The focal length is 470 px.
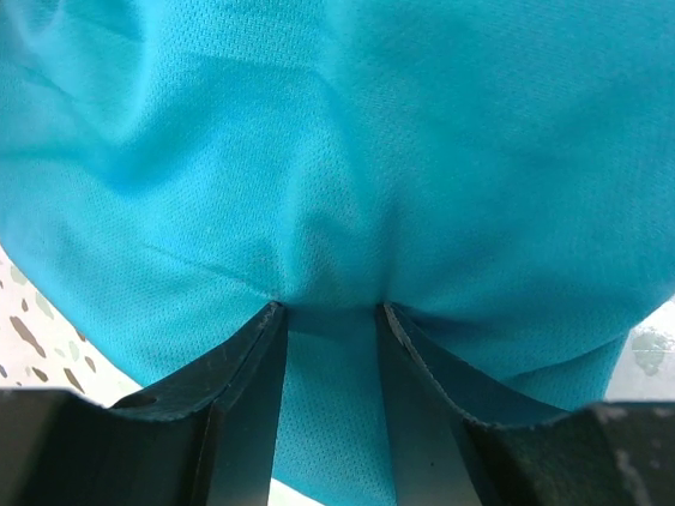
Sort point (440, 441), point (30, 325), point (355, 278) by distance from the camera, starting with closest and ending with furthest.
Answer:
1. point (440, 441)
2. point (355, 278)
3. point (30, 325)

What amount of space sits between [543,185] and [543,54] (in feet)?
0.10

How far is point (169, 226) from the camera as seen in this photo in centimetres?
15.4

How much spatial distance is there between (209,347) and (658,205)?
5.28 inches

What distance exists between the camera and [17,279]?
25.3 cm

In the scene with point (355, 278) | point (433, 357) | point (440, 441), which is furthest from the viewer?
point (355, 278)

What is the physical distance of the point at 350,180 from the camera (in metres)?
0.13

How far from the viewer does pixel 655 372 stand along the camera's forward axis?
0.426 feet

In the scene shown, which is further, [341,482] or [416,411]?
[341,482]

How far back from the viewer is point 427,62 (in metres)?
0.12

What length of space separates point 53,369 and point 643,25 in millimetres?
305

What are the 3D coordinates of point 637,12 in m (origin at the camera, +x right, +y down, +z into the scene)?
(0.063, -0.051, 0.099)

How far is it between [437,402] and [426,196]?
64 millimetres

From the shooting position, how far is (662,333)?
0.13 m

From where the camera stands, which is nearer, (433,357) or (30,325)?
(433,357)

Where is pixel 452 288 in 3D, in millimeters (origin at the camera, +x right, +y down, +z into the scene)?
(32, 10, 130)

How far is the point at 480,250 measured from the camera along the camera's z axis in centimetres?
12.4

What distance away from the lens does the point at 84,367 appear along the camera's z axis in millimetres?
252

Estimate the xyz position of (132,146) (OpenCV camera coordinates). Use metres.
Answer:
(-0.066, -0.034, 0.150)

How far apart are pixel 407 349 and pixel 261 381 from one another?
32 millimetres

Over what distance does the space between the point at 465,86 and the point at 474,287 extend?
2.03 inches

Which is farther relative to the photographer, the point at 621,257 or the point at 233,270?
the point at 233,270

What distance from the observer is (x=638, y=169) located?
0.11 meters
